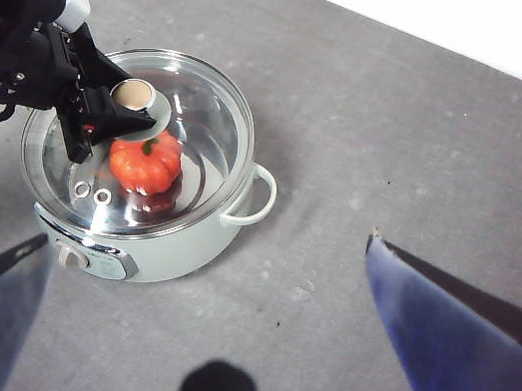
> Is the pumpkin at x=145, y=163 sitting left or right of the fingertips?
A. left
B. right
A. left
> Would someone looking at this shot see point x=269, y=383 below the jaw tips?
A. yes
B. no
A. yes
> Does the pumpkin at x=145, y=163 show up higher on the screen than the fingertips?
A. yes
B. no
A. yes
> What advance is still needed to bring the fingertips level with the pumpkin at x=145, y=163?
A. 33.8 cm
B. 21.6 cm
A. 33.8 cm
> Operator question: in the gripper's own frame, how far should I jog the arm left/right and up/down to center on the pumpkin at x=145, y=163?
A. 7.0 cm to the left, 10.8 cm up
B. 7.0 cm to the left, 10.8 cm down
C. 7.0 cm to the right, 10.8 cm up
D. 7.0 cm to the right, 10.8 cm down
B. 7.0 cm to the left, 10.8 cm down
